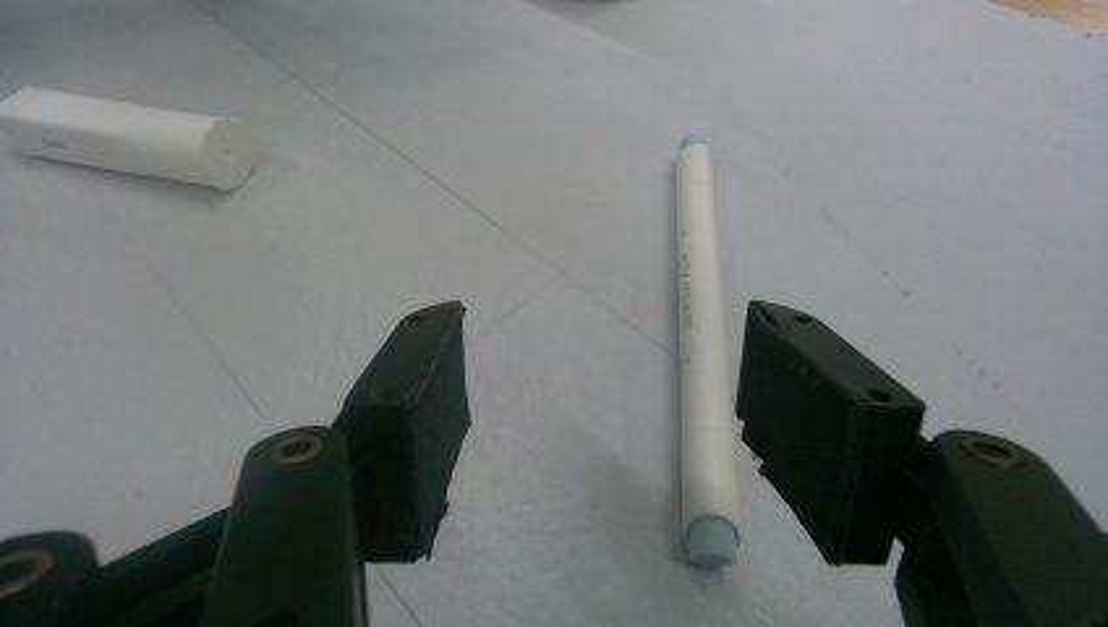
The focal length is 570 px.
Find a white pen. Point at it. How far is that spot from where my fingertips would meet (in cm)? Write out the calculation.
Where the fingertips would meet: pixel (597, 345), depth ≈ 11.2 cm
White pen: pixel (699, 353), depth ≈ 15.1 cm
Ahead = object depth − fingertip depth = 15.1 − 11.2 = 3.9 cm
Right of the fingertips ≈ 3.0 cm
Down from the fingertips ≈ 0.5 cm
Straight-line distance = √(ahead² + right² + down²) = √(3.9² + 3.0² + 0.5²) = 4.9 cm
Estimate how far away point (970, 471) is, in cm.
6.2
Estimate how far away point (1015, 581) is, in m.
0.05
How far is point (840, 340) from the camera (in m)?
0.08
